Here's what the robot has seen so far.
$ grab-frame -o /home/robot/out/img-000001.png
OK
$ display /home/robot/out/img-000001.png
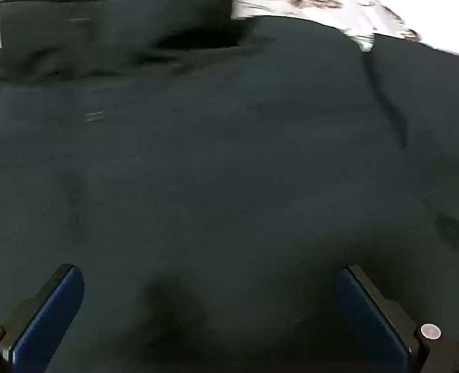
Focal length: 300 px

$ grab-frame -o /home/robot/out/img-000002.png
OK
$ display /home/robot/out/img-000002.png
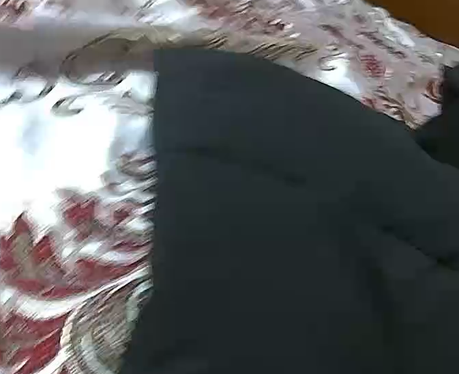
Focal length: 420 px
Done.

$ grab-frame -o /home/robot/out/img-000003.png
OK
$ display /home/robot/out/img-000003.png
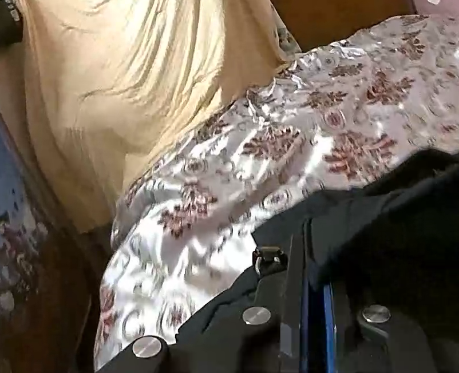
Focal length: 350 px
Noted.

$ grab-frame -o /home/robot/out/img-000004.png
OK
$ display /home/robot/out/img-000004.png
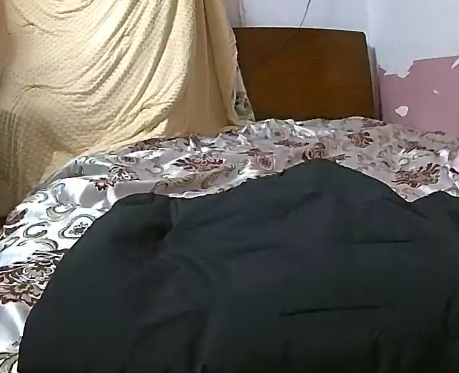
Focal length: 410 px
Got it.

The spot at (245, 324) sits 24.9 centimeters from the camera.
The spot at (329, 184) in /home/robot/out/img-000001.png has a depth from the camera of 20.6 centimeters.
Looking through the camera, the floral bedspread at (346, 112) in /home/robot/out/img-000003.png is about 81.3 centimeters away.
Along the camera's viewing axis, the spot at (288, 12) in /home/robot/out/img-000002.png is 75.5 centimeters out.
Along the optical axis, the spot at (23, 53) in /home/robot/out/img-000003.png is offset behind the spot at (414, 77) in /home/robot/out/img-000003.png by 38.3 centimeters.
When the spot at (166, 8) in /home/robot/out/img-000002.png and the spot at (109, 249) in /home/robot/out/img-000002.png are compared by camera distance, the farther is the spot at (166, 8) in /home/robot/out/img-000002.png.
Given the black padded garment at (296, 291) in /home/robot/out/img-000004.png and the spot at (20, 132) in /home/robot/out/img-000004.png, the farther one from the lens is the spot at (20, 132) in /home/robot/out/img-000004.png.
